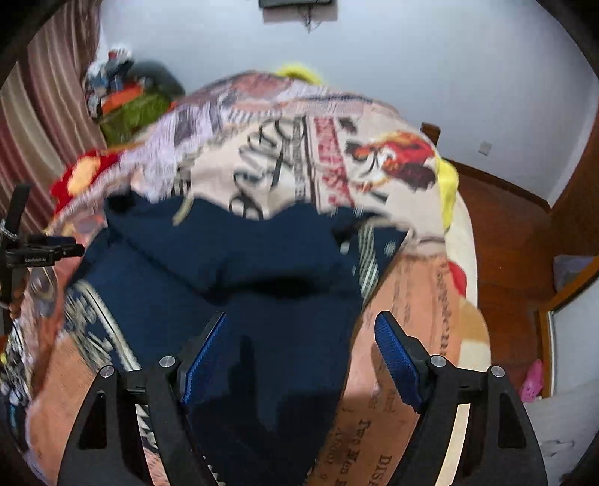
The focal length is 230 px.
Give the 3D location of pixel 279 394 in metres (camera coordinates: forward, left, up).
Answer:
(0.125, 0.014, -0.091)

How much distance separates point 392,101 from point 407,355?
143.7 cm

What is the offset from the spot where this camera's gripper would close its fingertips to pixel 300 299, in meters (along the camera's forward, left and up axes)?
(0.038, 0.003, 0.002)

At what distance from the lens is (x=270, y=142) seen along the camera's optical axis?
0.333m

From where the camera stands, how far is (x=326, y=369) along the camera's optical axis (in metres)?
0.136

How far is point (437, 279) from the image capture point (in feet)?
0.644

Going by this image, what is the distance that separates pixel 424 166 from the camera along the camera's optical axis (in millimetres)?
312

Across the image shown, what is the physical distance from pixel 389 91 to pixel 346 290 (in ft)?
4.469

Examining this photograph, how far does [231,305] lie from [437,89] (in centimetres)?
146.6

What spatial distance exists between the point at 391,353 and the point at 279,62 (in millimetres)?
1498

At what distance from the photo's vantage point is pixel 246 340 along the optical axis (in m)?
0.148

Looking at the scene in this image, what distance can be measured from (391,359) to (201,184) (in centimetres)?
32.7

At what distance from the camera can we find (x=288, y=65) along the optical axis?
3.351 ft

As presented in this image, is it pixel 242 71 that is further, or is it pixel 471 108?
pixel 242 71

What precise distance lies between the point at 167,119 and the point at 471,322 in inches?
31.77

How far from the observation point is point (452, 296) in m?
0.183

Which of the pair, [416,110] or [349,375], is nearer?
[349,375]

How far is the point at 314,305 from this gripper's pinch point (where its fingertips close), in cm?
3.4

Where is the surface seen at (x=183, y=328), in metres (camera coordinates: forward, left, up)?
(0.149, 0.089, -0.057)

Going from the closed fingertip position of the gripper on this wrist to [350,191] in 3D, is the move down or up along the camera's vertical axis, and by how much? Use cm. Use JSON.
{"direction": "up", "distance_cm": 11.8}

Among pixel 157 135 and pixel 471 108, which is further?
pixel 471 108

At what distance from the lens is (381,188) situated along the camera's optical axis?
0.298m

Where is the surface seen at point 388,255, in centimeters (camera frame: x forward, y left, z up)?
(17.2, -6.8, -0.3)

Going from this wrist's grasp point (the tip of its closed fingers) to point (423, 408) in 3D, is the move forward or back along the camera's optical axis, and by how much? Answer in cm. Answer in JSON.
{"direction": "back", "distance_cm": 7.4}

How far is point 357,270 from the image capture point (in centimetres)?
17.5

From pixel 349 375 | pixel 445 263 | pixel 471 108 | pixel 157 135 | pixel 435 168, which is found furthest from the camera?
pixel 471 108

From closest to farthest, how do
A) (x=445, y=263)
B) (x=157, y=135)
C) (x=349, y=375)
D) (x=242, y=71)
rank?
(x=349, y=375) < (x=445, y=263) < (x=157, y=135) < (x=242, y=71)
